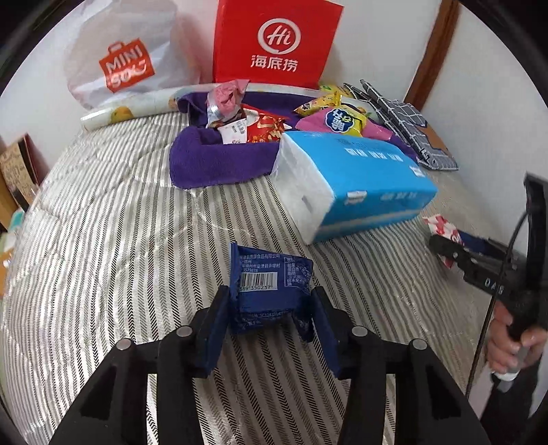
Q1. Can you tell how far pixel <122, 297> is from the camera in centimeters?
A1. 11.2

Q2. Say which is more distant from the camera: pixel <207, 174> or pixel <95, 283>.
A2. pixel <207, 174>

Q3. Quick sanity check: pixel <231, 144> more than 7 centimeters out from the camera? Write 1 for yes and 0 for no.
A3. 1

Q4. how far pixel <207, 174> from pixel <231, 144>
In centimeters, please.
A4. 3.4

Q5. Pixel <288, 223> is how far from the camera in centimeters?
A5. 17.6

Q6. Determine the distance from pixel <122, 297> to pixel <95, 283>. In centimeters, please.
A6. 3.0

